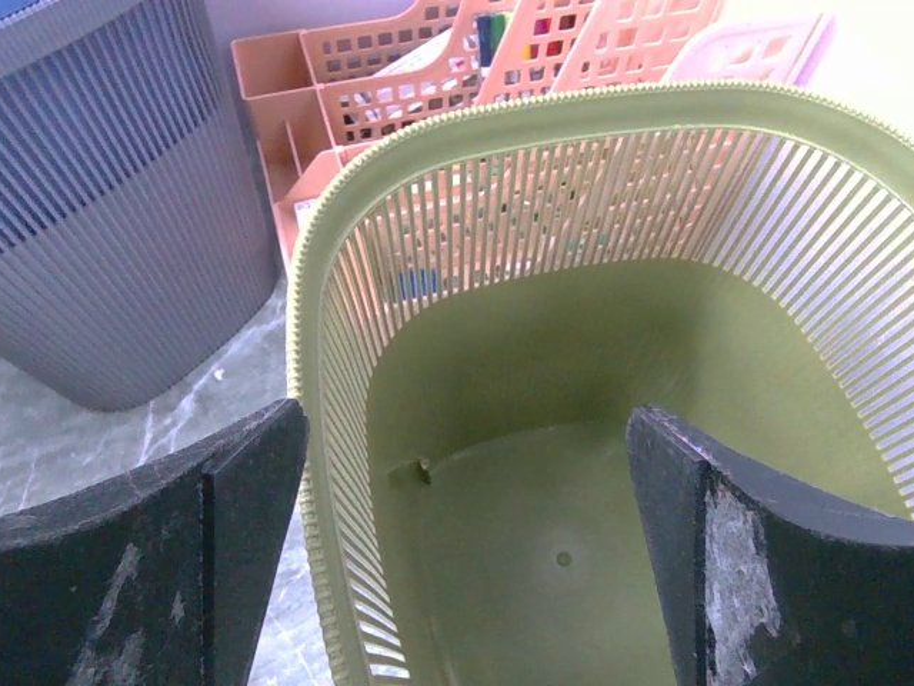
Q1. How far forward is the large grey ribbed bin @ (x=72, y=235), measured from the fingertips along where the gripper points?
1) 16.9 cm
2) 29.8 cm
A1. 1)

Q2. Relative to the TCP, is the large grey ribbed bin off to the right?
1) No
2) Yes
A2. 1)

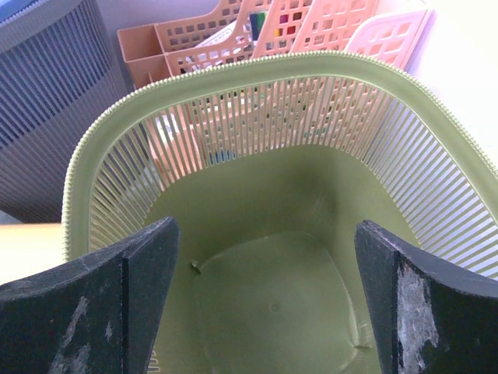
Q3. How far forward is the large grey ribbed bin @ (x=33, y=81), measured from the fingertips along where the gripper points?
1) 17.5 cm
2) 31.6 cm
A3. 1)

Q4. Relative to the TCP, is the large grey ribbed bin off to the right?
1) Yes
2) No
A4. 2)

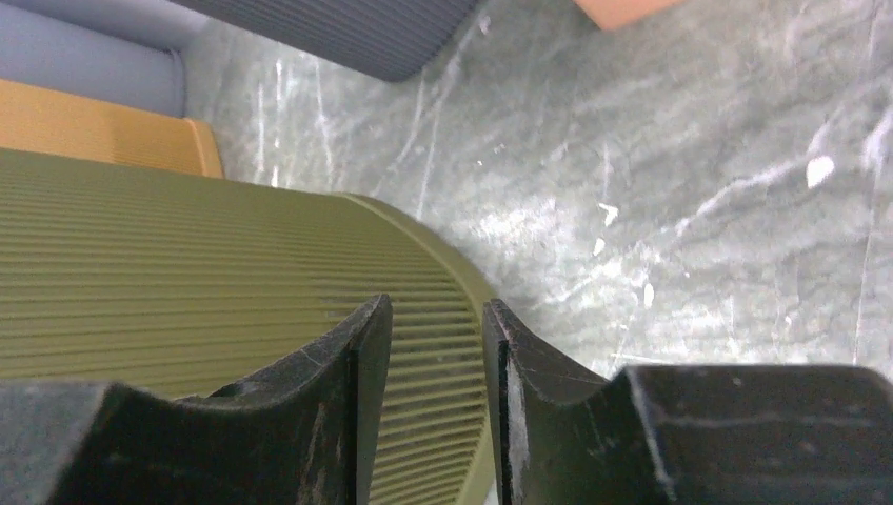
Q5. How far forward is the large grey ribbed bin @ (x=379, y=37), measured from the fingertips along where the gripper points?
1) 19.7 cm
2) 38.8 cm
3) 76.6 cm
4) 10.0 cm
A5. 1)

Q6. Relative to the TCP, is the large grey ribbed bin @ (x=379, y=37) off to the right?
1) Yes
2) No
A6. 2)

